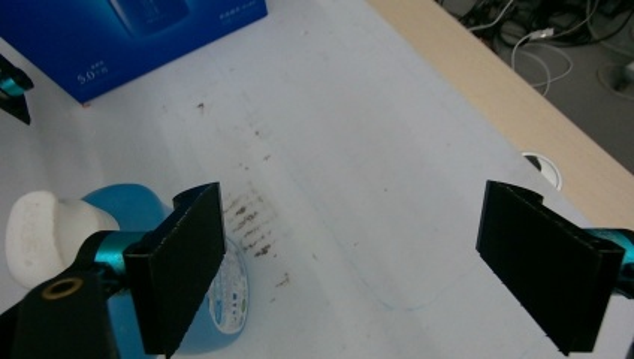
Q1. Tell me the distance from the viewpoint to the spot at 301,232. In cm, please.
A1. 30

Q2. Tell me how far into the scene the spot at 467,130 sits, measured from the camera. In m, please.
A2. 0.34

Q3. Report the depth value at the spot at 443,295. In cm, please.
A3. 28

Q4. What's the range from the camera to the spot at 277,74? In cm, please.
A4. 38

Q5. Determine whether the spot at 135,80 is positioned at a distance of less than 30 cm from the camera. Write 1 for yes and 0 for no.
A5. 0

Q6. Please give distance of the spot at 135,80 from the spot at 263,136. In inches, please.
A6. 7

